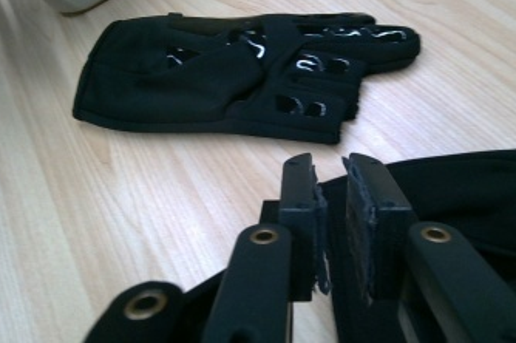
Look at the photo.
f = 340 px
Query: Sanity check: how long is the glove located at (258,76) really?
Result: Around 7.1 inches.
